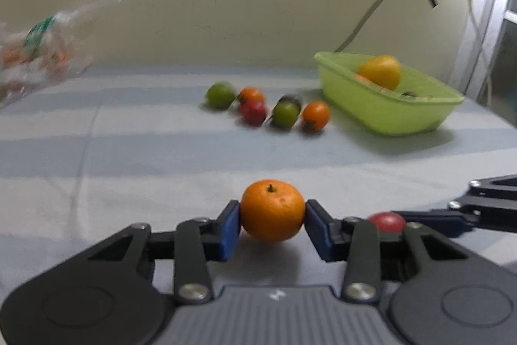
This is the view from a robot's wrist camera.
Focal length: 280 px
A person stands across from the camera looking straight at it. To that person, is the green tomato near x=220, y=95 on the left or right side of the orange tomato near x=315, y=115?
(A) right
(B) left
A

Approaching the green tomato near x=220, y=95 to sweep it over to the orange tomato near x=315, y=115: come at it from the left or right, in camera terms?
(A) right
(B) left
B

